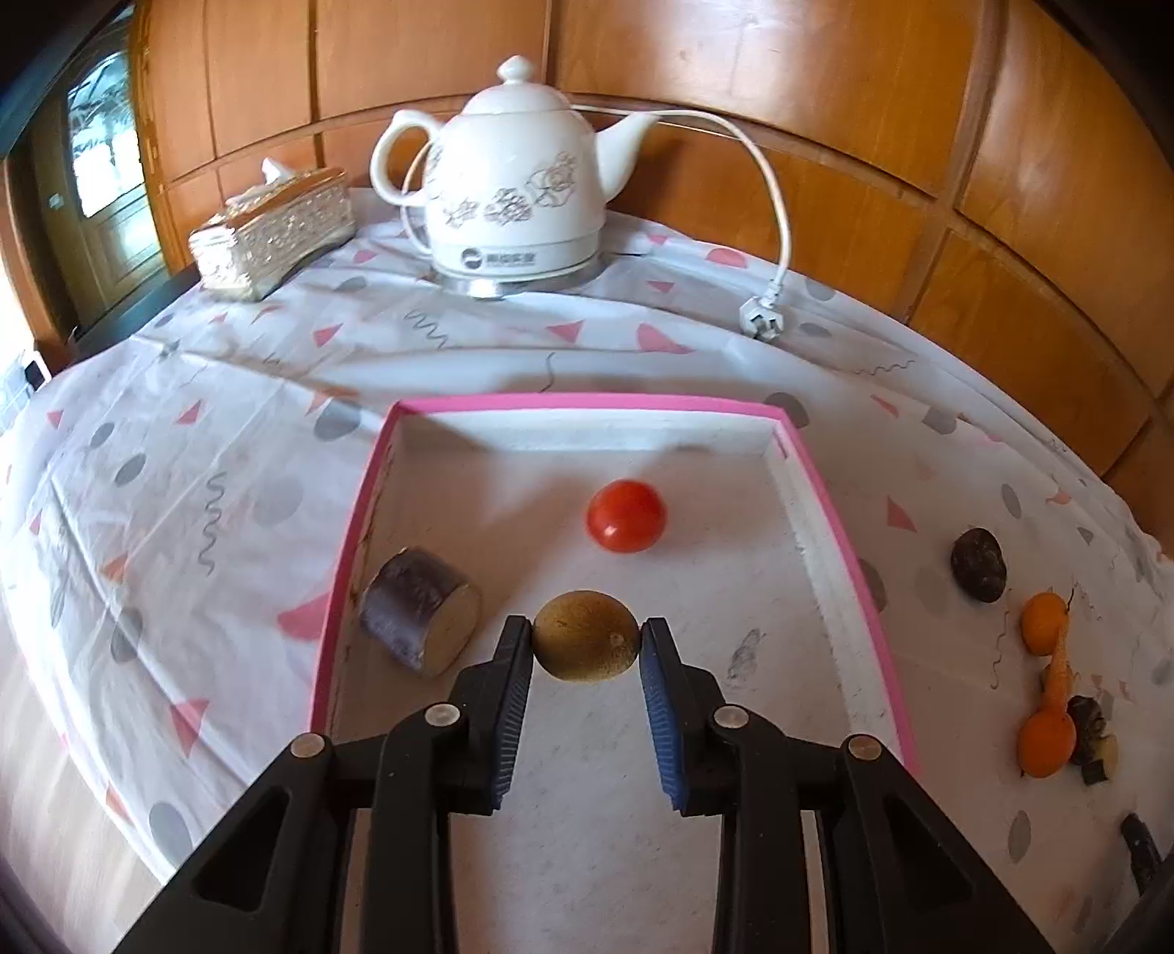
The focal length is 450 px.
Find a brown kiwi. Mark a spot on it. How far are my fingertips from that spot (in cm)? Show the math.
Where the fingertips would meet: pixel (582, 629), depth: about 13.1 cm
Brown kiwi: pixel (585, 637), depth: about 10.4 cm
Forward = object depth - fingertip depth = 10.4 - 13.1 = -2.7 cm
Right of the fingertips: about 0.1 cm
Down from the fingertips: about -0.5 cm
Distance = sqrt(forward^2 + right^2 + down^2) = sqrt((-2.7)^2 + 0.1^2 + (-0.5)^2) = 2.7 cm
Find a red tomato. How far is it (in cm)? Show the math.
Position in the image: (626, 515)
Edge pixels: (599, 545), (655, 489)
Size in the image = sqrt((655 - 599)^2 + (545 - 489)^2) = 79 px
True size: about 3.0 cm
Distance = focal length * true size / size in the image = 450 * 3.0 / 79 = 17.1 cm
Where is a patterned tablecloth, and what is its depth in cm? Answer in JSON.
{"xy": [219, 410], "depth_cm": 22.3}
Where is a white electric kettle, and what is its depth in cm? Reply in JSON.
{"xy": [513, 197], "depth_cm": 24.9}
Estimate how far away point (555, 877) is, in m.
0.104
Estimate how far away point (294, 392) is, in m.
0.228
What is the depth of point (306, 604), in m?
0.154
